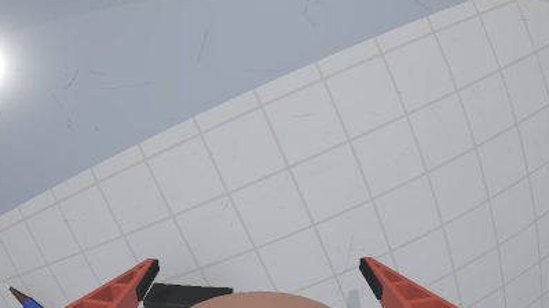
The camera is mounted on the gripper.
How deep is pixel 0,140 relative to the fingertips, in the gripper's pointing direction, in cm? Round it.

3

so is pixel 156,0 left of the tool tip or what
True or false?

True.

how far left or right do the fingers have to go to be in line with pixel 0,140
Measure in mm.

left by 167

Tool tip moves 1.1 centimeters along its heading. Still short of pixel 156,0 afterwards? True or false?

True.

